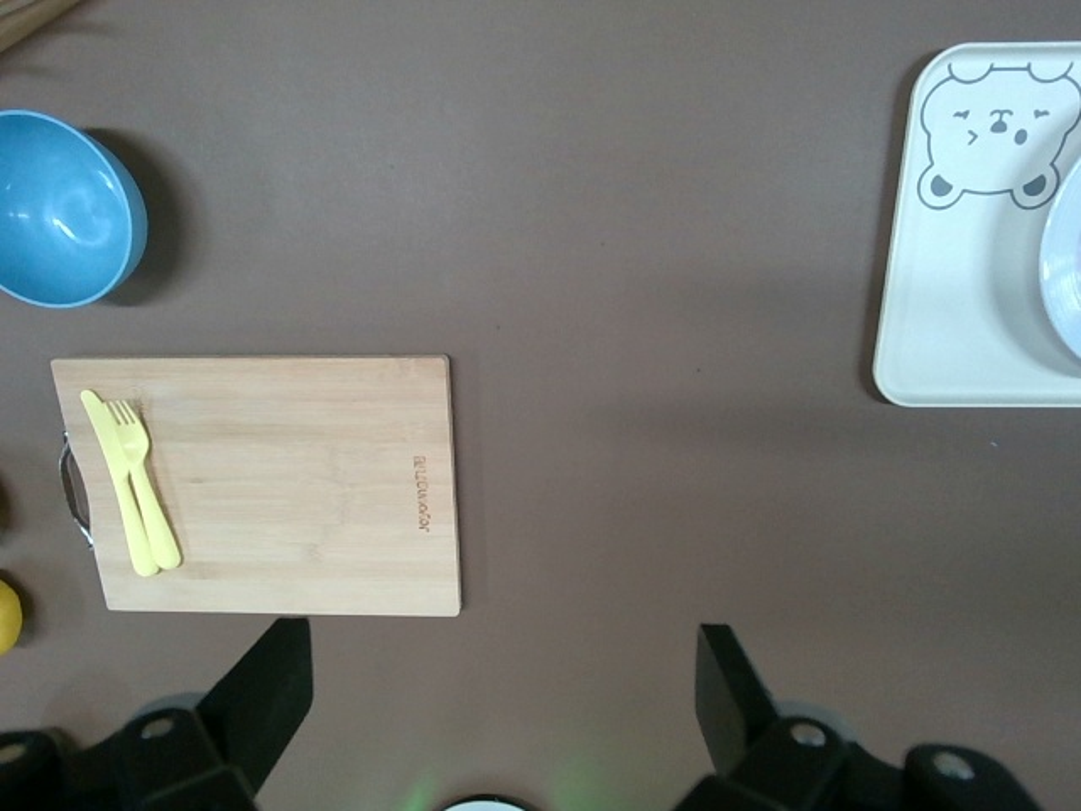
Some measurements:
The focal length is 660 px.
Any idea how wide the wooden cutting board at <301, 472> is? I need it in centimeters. about 32.4 cm
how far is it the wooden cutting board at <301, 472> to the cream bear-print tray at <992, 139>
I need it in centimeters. about 60.3 cm
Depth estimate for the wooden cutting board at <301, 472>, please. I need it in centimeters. about 55.9 cm
